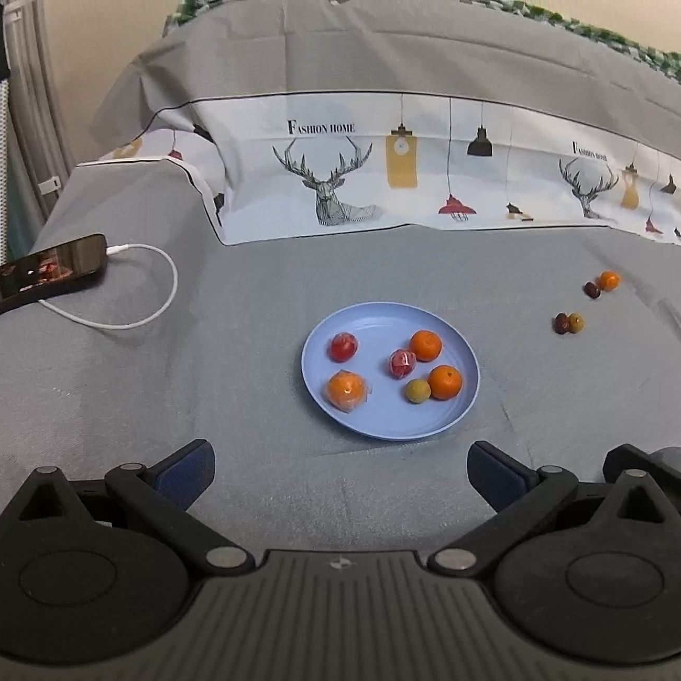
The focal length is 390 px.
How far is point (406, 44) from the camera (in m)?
0.56
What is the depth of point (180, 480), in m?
0.11
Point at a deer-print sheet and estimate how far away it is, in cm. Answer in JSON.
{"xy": [307, 164], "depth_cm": 67.5}
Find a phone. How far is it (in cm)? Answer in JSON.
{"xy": [74, 265], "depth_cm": 29.2}
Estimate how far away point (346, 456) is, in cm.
37.2
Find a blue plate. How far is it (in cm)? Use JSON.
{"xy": [382, 327], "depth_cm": 48.4}
